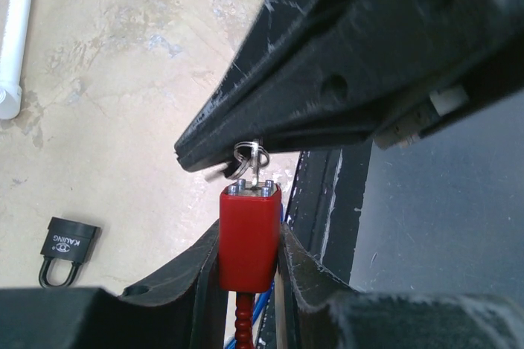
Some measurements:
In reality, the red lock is 1.8cm wide.
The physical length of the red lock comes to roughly 3.1cm.
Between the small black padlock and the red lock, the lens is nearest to the red lock.
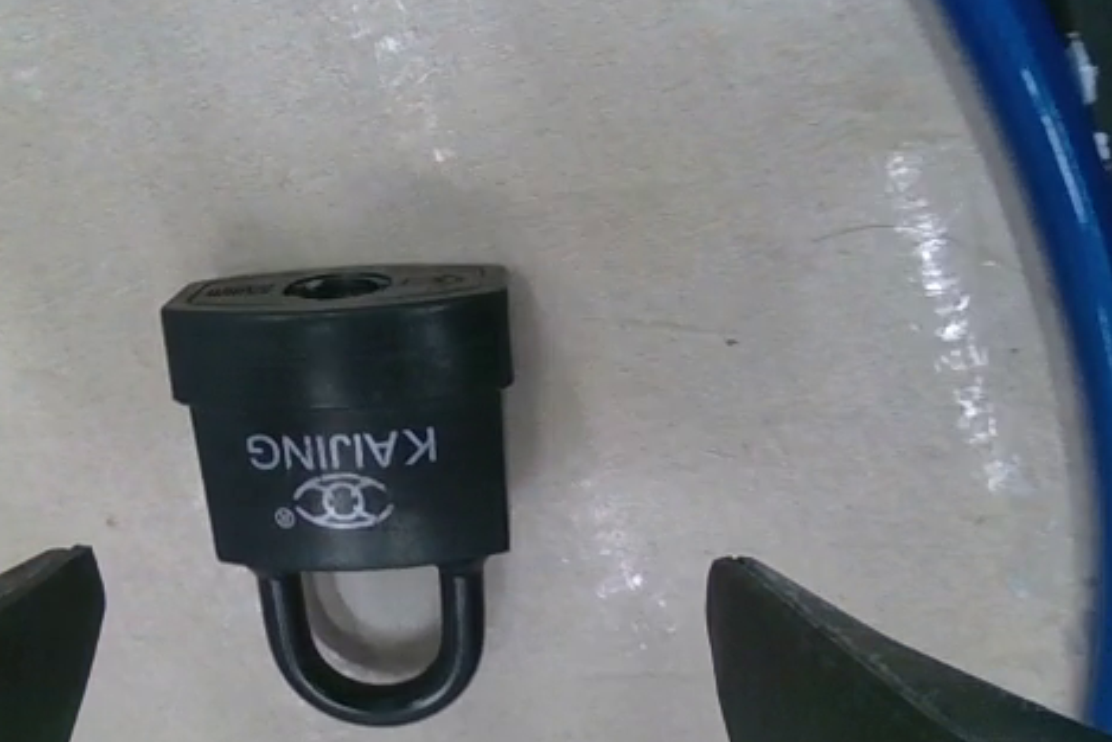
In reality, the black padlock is 5.0cm wide.
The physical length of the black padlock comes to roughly 8.7cm.
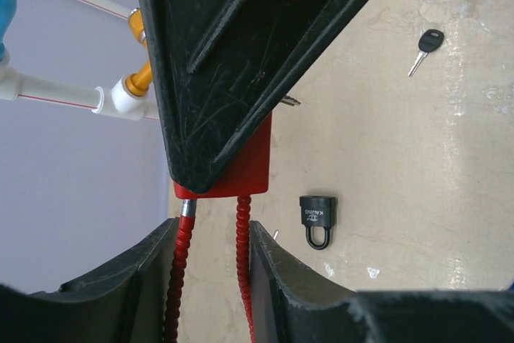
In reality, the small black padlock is 5.2cm wide.
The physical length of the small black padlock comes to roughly 9.0cm.
